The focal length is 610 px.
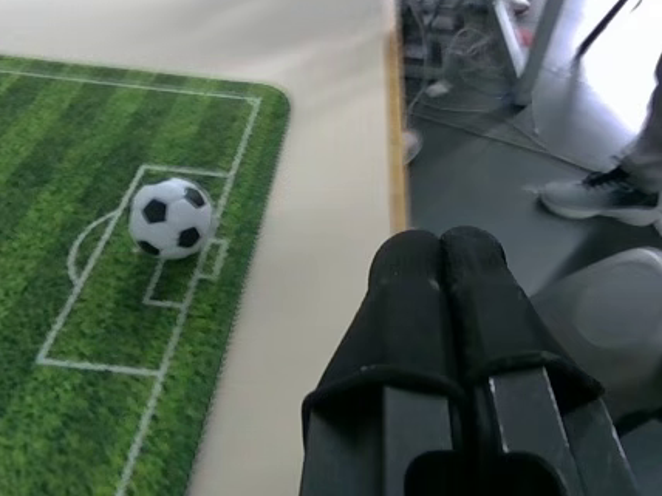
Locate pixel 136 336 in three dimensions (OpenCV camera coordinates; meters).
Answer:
(-0.048, 0.022, 0.156)

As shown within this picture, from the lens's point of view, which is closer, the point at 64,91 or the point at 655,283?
the point at 64,91

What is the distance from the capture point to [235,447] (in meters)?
0.137

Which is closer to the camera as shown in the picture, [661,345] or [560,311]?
[661,345]

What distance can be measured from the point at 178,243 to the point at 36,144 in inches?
3.34

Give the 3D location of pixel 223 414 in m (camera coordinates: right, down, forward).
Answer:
(-0.024, 0.038, 0.142)

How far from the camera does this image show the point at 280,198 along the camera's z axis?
198mm

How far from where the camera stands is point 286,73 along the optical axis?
0.834 feet

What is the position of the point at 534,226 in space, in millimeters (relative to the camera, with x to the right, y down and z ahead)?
(397, -42, 1161)

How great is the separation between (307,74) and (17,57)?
0.117 m

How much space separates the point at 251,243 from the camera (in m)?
0.181

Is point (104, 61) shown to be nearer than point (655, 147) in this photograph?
Yes

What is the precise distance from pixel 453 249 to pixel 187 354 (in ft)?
0.276

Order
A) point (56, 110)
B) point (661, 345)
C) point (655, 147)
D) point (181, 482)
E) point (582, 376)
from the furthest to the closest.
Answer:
1. point (655, 147)
2. point (661, 345)
3. point (56, 110)
4. point (181, 482)
5. point (582, 376)

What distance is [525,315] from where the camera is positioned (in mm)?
73

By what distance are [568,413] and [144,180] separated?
164 millimetres

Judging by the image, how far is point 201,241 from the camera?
0.553 feet

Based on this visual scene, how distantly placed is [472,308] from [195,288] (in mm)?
106

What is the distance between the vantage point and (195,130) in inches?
8.68

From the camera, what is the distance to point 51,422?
0.139 m

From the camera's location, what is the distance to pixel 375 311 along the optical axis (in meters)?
0.077

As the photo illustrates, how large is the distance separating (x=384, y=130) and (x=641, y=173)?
1.040 m

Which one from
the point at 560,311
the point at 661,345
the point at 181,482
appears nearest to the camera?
the point at 181,482
